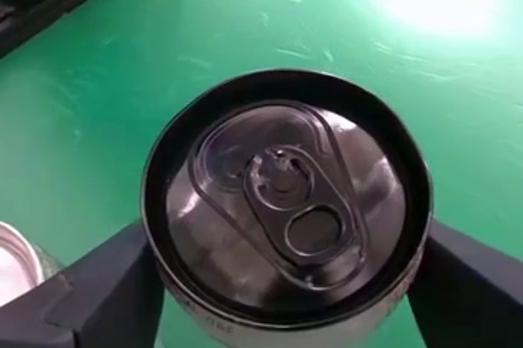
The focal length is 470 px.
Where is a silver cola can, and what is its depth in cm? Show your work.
Location: (286, 204)
Endpoints: (185, 310), (399, 123)
Apparent size = √((399 - 185)² + (310 - 123)²) = 284 px
Real size ≈ 5.2 cm
Distance from the camera = focal length · real size / apparent size = 470 · 5.2 / 284 = 8.6 cm
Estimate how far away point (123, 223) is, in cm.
26.5
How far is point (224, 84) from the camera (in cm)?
9.9
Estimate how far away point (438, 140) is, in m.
0.273
